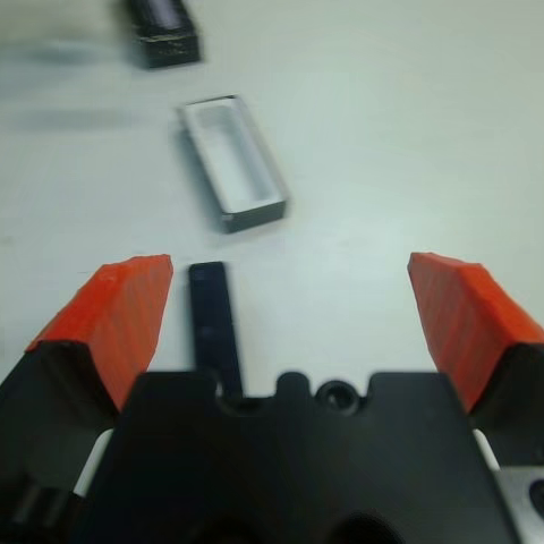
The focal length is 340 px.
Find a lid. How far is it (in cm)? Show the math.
Pixel: (160, 33)
Edge pixels: (136, 39), (192, 21)
Apparent size = sqrt((192 - 136)**2 + (39 - 21)**2) = 59 px
True size ~ 4.9 cm
Depth = focal length * true size / apparent size = 340 * 4.9 / 59 = 28.2 cm
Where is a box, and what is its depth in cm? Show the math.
Pixel: (235, 160)
Edge pixels: (203, 100), (262, 225)
Apparent size = sqrt((262 - 203)**2 + (225 - 100)**2) = 138 px
True size ~ 10.7 cm
Depth = focal length * true size / apparent size = 340 * 10.7 / 138 = 26.4 cm
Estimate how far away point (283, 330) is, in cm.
22.4
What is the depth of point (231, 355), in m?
0.200
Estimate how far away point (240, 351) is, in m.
0.216
